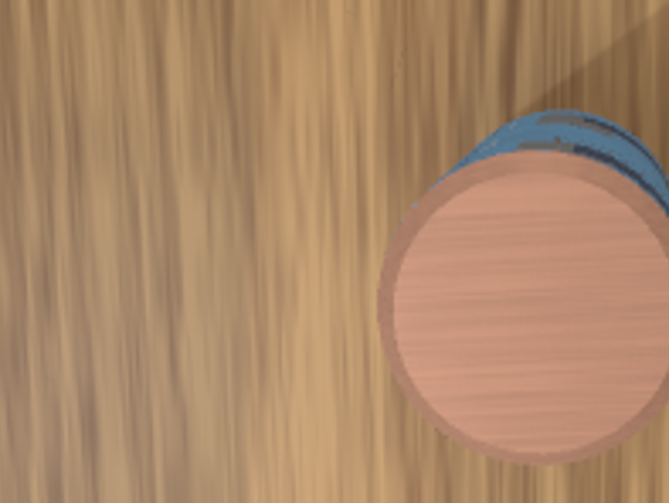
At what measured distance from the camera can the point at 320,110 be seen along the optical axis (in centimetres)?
40.0

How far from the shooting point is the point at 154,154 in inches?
16.24

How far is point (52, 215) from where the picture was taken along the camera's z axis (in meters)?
0.422

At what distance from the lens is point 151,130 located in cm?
41.1

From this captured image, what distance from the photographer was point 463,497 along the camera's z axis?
41.2 cm

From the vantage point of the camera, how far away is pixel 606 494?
40.3 centimetres

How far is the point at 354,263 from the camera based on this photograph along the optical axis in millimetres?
406

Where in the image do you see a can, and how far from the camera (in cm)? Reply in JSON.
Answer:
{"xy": [541, 293], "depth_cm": 27.3}
